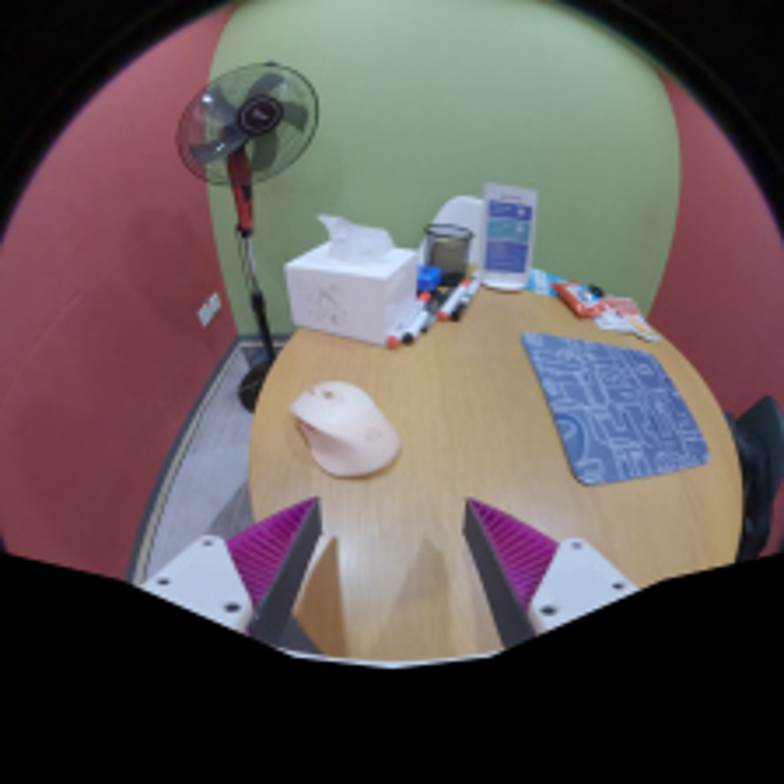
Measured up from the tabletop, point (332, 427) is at 1.7 in.
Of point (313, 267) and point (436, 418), point (436, 418) is lower.
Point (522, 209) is 6.3 in above the tabletop.
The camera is 8.9 in above the tabletop.
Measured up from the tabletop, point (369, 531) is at 0.0 in.
